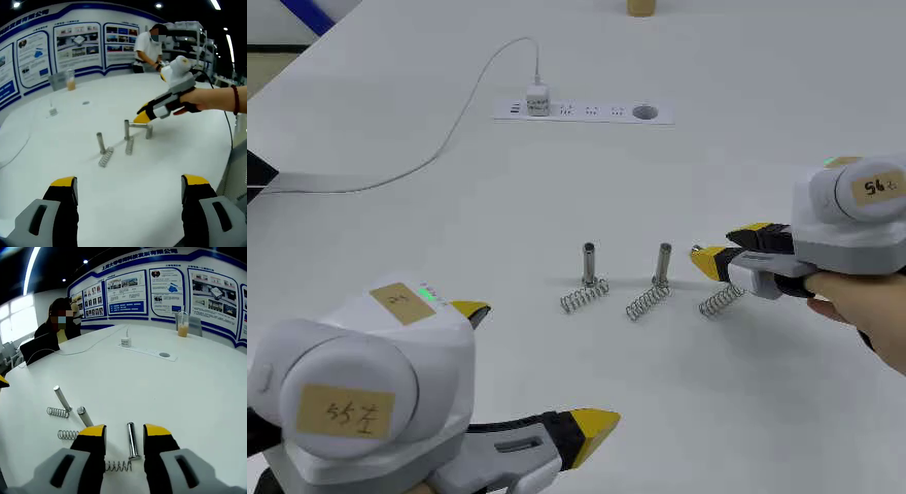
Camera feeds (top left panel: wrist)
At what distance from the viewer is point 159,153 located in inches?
9.56

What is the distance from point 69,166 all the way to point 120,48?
102.03 inches

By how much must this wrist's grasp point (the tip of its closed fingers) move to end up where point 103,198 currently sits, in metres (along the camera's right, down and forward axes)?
(-0.045, 0.073, 0.048)

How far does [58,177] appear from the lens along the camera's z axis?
7.59 inches

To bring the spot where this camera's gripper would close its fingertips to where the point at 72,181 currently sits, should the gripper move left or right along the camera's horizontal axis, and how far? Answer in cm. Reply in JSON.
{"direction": "left", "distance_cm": 5.7}

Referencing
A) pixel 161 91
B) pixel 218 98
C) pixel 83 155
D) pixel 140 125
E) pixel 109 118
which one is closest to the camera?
pixel 218 98

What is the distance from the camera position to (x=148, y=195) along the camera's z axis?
162 millimetres

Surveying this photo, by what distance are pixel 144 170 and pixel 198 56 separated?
2287 mm

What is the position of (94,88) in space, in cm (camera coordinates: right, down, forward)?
(-21.7, -26.3, 76.6)

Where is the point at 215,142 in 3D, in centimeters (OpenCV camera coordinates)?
(28.9, 5.9, 24.7)

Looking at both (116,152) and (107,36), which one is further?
(107,36)

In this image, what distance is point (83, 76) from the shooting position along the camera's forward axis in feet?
6.60

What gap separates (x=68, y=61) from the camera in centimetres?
164.4

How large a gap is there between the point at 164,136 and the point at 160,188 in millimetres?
157

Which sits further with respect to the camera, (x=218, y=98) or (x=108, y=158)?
(x=108, y=158)

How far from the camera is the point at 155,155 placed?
0.24 meters

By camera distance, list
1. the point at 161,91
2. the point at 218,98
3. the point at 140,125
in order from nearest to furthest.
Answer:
the point at 218,98 → the point at 140,125 → the point at 161,91

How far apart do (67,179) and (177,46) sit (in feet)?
9.90

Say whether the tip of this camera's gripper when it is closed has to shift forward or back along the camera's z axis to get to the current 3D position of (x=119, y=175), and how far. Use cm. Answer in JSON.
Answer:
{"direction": "forward", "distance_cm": 8.9}

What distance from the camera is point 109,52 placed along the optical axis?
2005mm

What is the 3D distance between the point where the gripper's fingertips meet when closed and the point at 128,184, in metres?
0.09

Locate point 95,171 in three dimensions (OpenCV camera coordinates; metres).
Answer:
(-0.060, 0.102, 0.211)

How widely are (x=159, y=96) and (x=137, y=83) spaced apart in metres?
0.57

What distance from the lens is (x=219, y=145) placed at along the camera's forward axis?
0.775 ft

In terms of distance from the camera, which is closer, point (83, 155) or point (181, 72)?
point (181, 72)

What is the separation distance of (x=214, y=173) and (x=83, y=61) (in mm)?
2370

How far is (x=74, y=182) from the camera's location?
8.8cm
